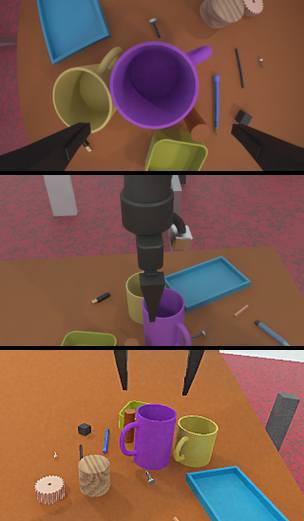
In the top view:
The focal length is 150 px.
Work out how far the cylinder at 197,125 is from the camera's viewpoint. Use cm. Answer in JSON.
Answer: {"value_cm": 17.3}
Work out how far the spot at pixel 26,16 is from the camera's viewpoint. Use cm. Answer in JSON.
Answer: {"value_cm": 22.0}
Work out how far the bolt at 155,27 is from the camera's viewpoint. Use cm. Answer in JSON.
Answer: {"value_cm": 21.9}
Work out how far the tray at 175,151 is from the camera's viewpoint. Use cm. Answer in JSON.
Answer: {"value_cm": 26.3}
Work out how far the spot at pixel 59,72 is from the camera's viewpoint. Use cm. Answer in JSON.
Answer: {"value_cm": 24.2}
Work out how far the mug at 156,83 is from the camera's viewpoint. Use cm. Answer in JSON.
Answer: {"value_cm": 23.9}
